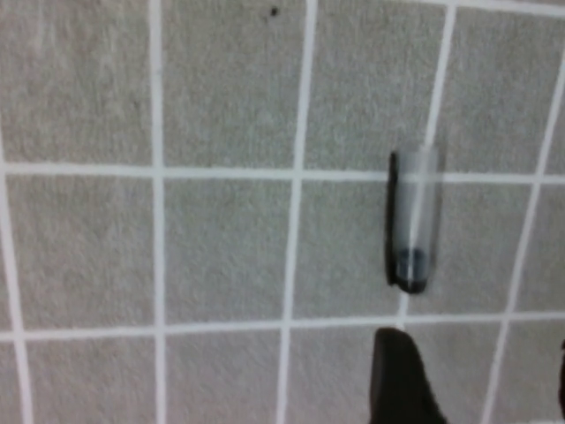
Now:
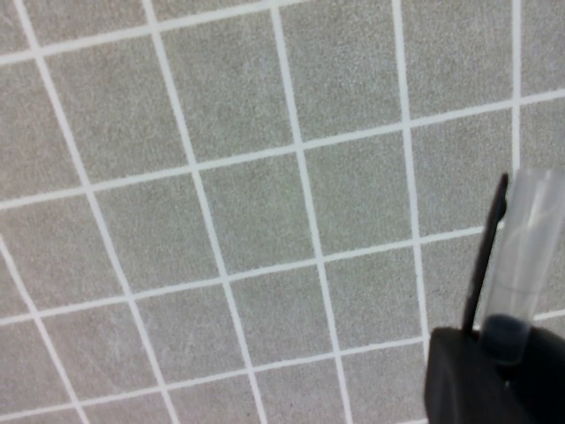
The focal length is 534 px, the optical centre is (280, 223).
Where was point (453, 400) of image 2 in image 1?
on the gripper
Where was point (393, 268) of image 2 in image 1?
out of view
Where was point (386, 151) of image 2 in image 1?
[258, 345]
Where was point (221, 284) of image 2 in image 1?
out of view
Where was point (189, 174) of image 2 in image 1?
[9, 342]
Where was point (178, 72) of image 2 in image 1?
[21, 225]
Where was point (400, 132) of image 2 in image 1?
[277, 327]
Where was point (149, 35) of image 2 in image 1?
out of view
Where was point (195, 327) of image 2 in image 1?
out of view
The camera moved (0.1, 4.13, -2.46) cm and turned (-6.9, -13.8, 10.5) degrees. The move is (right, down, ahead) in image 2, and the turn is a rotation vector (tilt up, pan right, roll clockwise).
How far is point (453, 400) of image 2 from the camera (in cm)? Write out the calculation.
Match in image 1: it moves with the camera, so can't triangulate
Depth ≈ 8.8 cm
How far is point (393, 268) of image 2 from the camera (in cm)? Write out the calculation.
Match in image 1: out of view, so can't triangulate
Depth ≈ 21.6 cm
